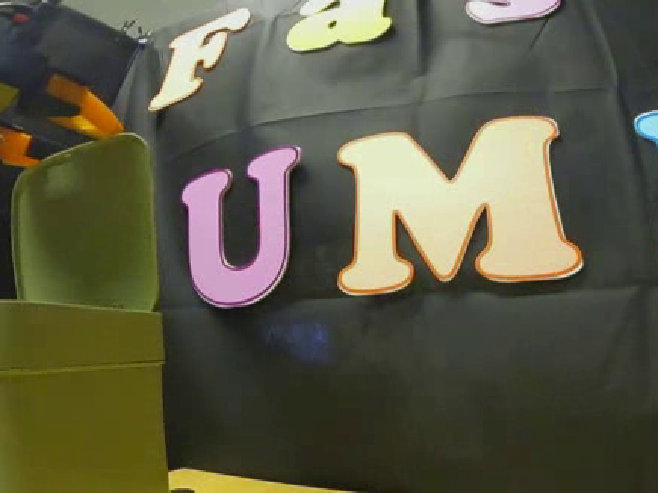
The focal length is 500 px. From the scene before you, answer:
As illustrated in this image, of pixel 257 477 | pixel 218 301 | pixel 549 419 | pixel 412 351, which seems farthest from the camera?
pixel 218 301

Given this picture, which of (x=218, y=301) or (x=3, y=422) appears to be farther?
(x=218, y=301)

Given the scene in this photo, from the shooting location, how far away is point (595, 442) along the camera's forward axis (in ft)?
1.730

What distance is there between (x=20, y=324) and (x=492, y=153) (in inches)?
26.88

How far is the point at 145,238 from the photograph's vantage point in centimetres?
43.2

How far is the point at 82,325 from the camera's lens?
29.2 centimetres

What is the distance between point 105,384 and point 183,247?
0.723 metres

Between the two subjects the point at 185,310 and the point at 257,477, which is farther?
the point at 185,310

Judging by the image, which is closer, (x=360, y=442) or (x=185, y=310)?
(x=360, y=442)

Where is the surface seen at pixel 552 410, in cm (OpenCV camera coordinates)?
(30.7, 24.5, 57.1)

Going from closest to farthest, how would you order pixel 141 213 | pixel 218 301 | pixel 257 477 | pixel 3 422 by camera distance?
pixel 3 422
pixel 141 213
pixel 257 477
pixel 218 301

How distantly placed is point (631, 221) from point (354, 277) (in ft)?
1.440

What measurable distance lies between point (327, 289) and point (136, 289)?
42.0cm

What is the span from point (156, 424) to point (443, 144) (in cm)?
63.6

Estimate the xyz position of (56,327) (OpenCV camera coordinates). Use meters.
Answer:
(-0.174, 0.044, 0.267)

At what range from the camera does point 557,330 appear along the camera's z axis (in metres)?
0.601

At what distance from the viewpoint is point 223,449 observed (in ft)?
2.780

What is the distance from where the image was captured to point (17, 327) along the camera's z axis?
0.773 feet

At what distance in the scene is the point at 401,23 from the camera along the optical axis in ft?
3.003

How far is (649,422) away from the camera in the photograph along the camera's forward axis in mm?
497

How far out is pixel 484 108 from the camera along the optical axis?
0.757 m

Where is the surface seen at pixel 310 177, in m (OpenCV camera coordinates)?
(-0.036, -0.145, 0.879)

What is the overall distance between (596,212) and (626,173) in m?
0.090
